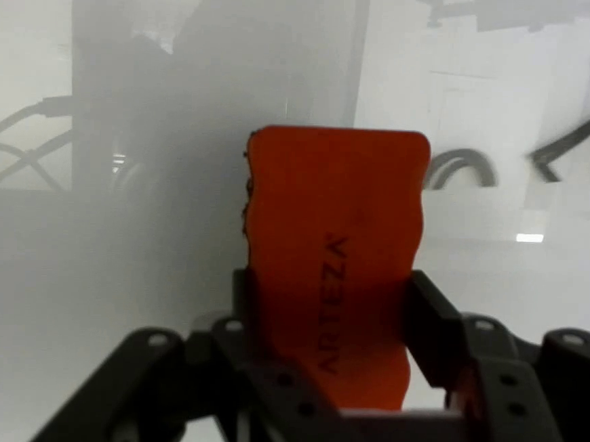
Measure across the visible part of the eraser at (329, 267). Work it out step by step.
Real size ~ 5.0 cm
Endpoints: (248, 263), (410, 271)
Size in pixels = sqrt((410 - 248)**2 + (271 - 263)**2) = 162 px
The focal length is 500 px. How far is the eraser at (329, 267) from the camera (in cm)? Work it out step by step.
Depth = focal length * real size / size in pixels = 500 * 5.0 / 162 = 15.4 cm
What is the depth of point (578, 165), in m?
0.217
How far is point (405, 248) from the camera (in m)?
0.151
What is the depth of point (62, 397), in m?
0.214
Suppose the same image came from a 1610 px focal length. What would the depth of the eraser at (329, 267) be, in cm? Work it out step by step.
Depth = focal length * real size / size in pixels = 1610 * 5.0 / 162 = 49.7 cm
